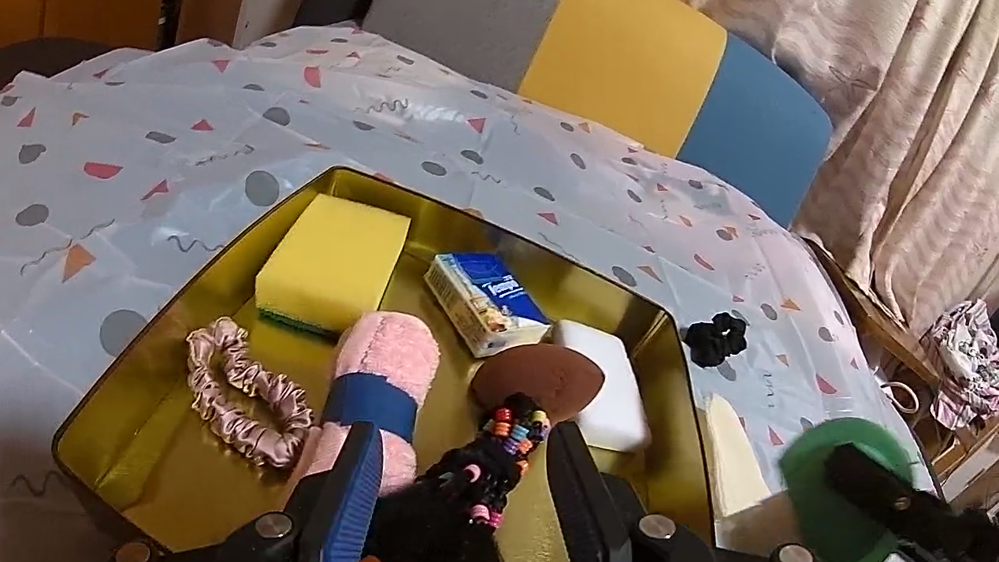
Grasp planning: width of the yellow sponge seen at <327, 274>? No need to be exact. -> 7 centimeters.
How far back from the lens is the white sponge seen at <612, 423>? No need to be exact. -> 28 centimeters.
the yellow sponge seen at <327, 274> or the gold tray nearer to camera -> The gold tray.
